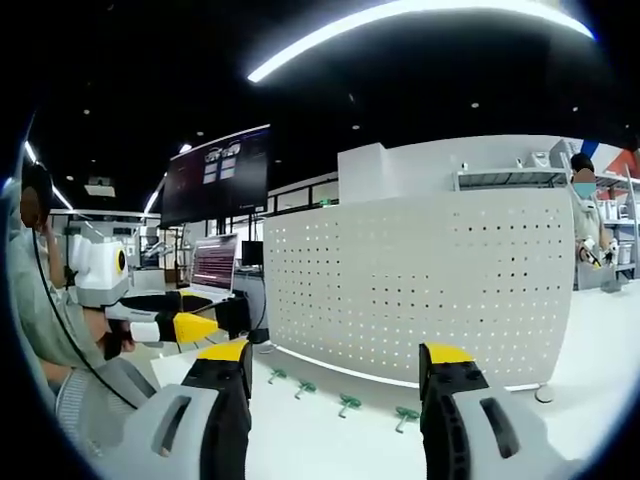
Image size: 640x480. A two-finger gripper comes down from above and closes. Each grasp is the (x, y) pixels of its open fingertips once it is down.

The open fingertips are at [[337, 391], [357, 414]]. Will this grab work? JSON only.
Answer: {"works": true}

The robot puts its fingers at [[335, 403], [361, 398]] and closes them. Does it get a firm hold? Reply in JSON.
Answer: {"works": true}

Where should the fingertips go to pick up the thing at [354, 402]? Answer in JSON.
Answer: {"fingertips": [[336, 404], [362, 398]]}

